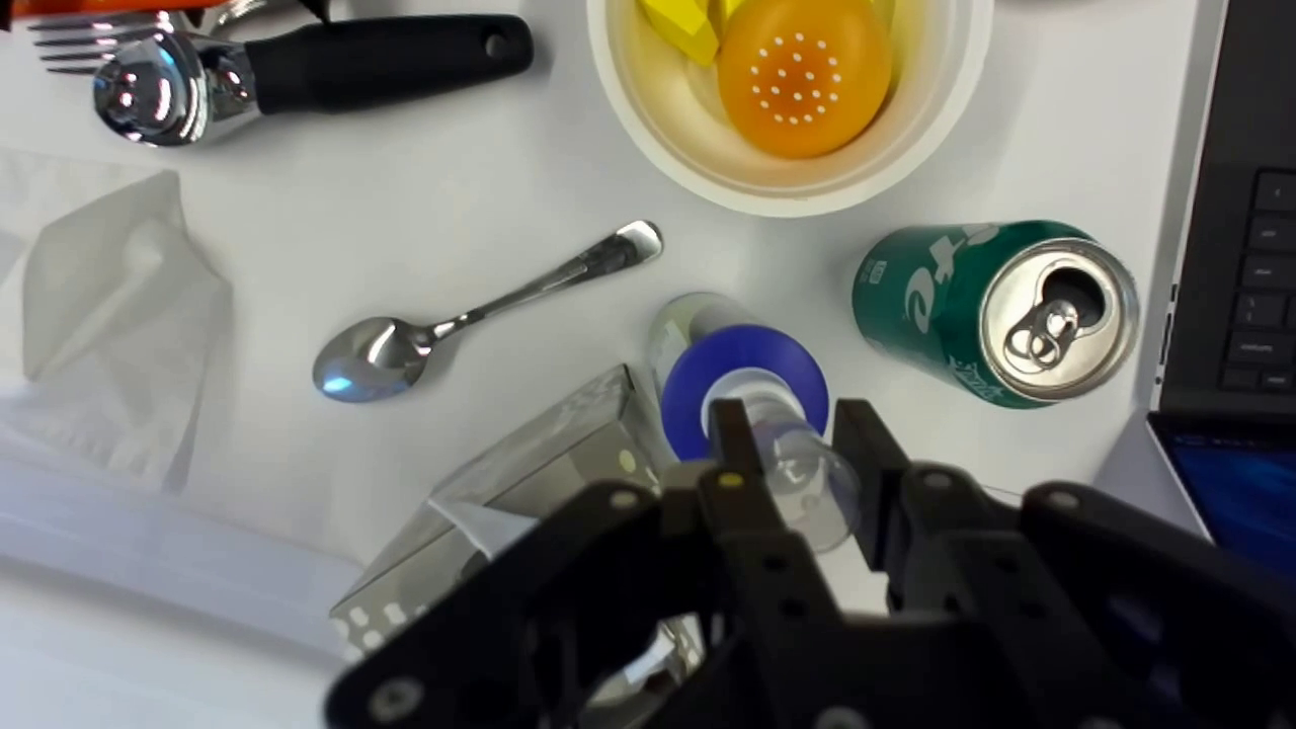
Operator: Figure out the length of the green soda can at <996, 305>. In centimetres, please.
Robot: Maybe 11.7 cm.
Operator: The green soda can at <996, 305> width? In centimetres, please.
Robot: Just about 6.2 cm.
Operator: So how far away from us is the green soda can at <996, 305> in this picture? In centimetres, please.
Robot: It's roughly 24.4 cm from the lens.
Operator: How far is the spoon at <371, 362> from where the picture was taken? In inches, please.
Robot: The depth is 13.7 in.
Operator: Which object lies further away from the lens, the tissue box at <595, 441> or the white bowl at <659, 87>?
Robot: The white bowl is farther.
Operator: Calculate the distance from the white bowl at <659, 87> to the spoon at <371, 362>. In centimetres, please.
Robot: Close to 18.2 cm.
